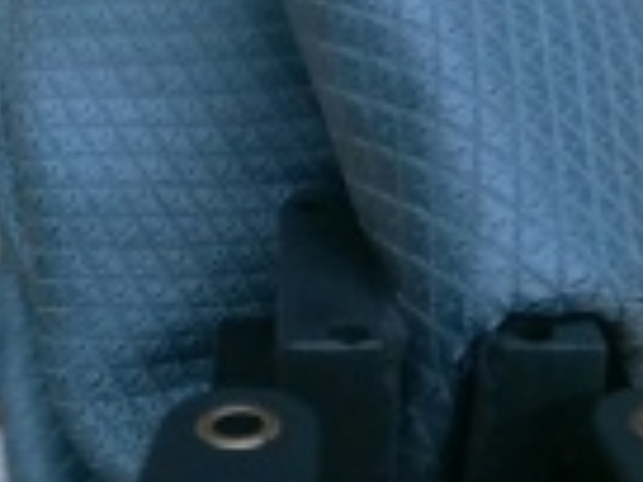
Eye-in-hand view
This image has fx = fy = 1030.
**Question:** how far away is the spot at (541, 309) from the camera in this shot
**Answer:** 8.0cm.

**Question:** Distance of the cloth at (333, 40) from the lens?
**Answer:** 8.4cm.

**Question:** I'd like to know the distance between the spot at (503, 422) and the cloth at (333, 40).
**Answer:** 3.3cm.

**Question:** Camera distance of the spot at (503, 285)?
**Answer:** 8.0cm.

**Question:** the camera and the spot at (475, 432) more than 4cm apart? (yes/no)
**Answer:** Yes.

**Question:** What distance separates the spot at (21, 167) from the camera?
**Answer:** 9.6cm.

